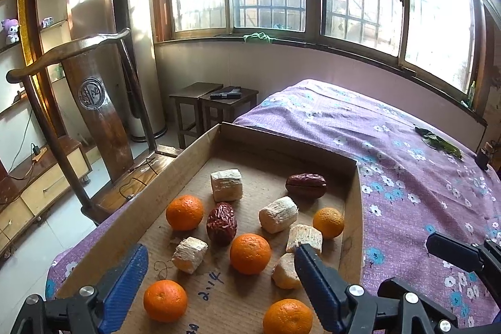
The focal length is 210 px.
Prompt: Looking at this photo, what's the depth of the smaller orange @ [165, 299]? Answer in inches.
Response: 5.3 in from the camera.

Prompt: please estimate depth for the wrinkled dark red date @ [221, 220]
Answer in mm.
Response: The wrinkled dark red date @ [221, 220] sits about 188 mm away.

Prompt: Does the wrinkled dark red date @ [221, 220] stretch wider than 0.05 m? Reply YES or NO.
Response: NO.

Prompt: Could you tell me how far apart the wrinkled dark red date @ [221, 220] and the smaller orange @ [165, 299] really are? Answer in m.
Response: ~0.084 m

